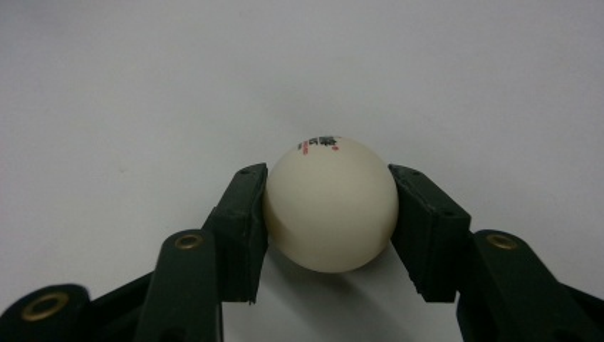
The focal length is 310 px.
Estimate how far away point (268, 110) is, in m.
0.13
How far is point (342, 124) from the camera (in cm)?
13.1
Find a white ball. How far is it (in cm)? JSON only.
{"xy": [329, 210], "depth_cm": 7.0}
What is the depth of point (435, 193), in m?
0.08
